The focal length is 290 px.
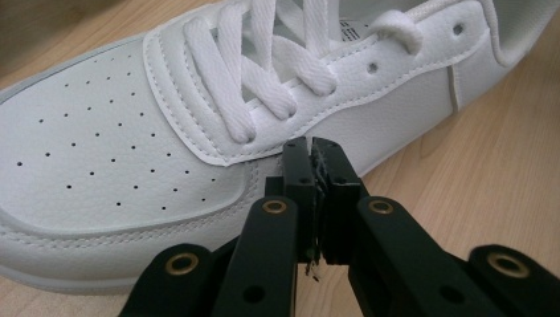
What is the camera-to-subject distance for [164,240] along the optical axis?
0.10 meters

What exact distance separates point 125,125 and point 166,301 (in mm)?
76

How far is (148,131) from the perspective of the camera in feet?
0.34

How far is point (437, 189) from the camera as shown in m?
0.19

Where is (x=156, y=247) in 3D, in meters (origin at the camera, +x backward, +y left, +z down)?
(-0.095, 0.041, 0.029)

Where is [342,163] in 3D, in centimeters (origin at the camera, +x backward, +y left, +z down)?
(-8.4, -1.8, 0.2)

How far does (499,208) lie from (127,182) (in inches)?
8.94

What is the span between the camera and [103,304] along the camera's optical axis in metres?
0.12

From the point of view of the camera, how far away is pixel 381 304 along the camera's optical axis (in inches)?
2.52

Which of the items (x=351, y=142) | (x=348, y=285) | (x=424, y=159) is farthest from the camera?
(x=424, y=159)

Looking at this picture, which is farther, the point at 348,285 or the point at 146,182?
the point at 348,285

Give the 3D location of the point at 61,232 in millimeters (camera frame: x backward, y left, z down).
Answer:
(-91, 70, 24)

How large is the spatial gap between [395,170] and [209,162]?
0.13 metres

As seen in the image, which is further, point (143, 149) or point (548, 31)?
point (548, 31)

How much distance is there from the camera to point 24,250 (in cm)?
8.8

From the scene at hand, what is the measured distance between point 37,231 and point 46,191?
13 mm

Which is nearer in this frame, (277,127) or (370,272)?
(370,272)

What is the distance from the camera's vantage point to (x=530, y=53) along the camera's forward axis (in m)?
0.27

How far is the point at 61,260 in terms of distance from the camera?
9.0cm

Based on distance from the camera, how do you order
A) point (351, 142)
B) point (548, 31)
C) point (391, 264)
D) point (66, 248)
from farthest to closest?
point (548, 31), point (351, 142), point (66, 248), point (391, 264)

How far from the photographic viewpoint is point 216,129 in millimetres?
98

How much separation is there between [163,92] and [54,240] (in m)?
0.06

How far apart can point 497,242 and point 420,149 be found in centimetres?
7.7
